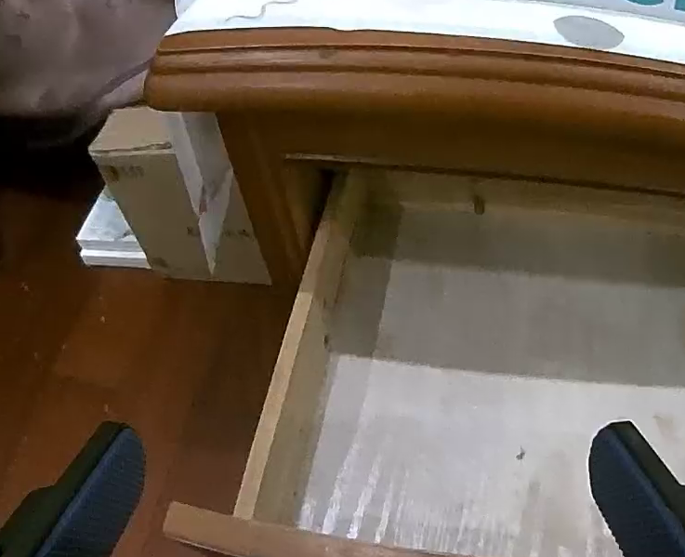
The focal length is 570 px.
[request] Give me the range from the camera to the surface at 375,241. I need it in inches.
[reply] 17.2
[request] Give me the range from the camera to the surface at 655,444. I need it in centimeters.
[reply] 31.8
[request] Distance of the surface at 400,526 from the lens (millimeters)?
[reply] 315
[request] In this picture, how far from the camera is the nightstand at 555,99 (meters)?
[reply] 0.206
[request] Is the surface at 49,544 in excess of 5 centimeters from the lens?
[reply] Yes.
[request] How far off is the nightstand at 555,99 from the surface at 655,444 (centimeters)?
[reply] 24.1
